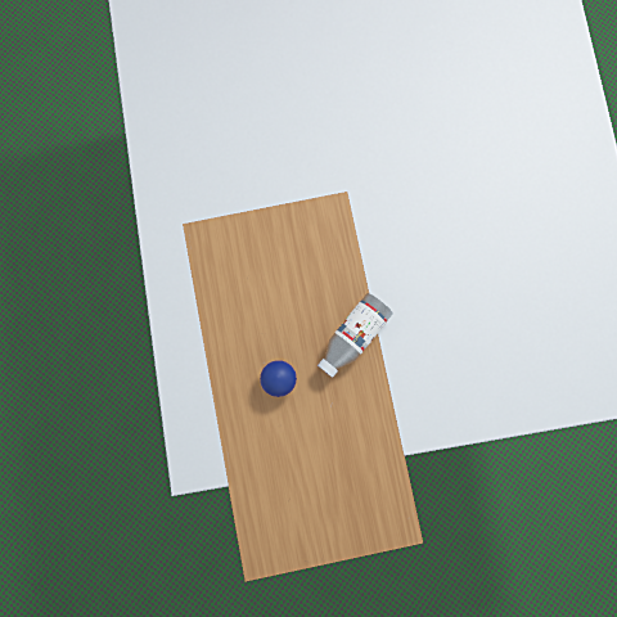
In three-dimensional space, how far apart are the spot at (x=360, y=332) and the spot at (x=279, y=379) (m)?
0.143 meters
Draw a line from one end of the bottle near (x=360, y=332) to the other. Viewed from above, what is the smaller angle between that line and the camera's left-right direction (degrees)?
51°
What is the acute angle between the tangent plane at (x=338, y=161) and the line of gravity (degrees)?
90°
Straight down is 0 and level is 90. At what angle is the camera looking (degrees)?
9°
